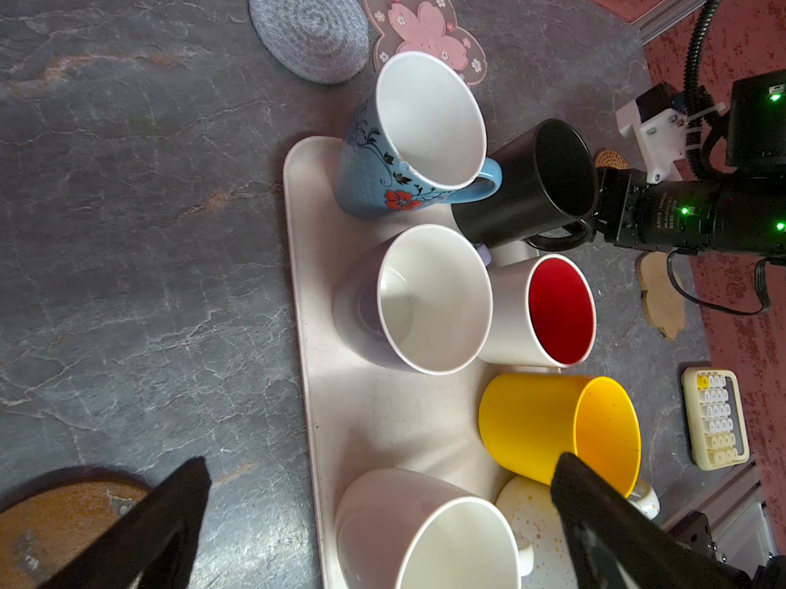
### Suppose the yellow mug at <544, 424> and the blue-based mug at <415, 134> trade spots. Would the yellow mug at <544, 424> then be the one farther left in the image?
yes

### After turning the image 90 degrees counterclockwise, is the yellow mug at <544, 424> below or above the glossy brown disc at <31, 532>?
above

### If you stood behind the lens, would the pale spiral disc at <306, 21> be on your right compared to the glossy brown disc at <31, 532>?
yes

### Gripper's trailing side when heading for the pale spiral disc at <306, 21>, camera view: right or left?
right

